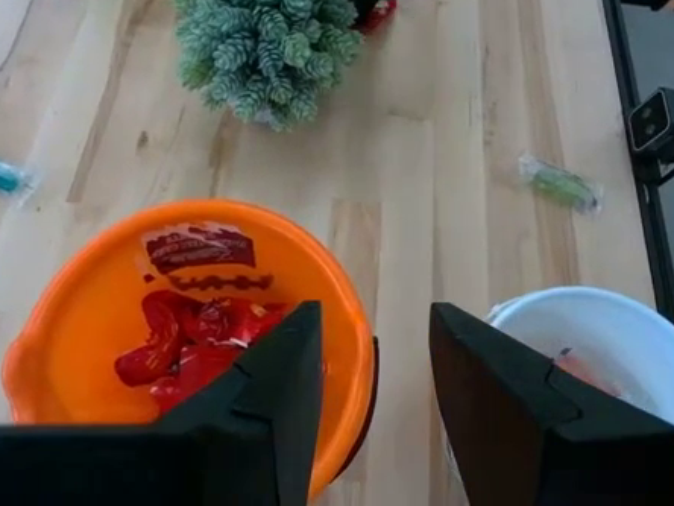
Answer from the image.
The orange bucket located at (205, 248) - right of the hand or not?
no
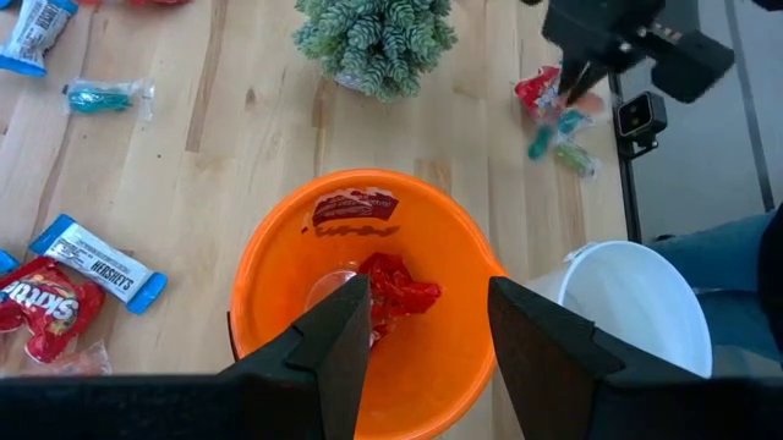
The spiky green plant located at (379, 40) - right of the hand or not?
no
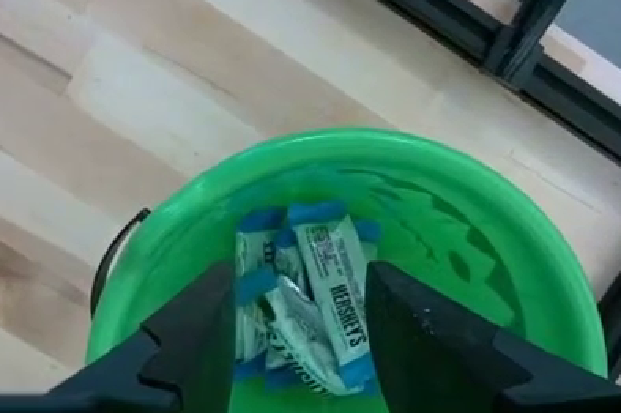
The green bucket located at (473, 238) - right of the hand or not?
yes
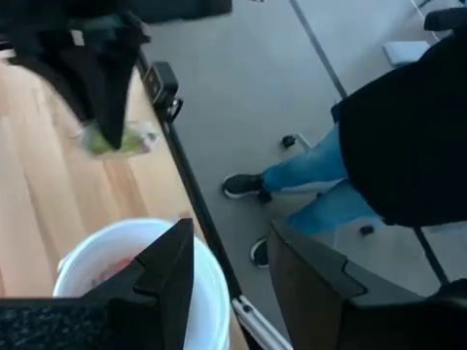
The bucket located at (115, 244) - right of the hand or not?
no
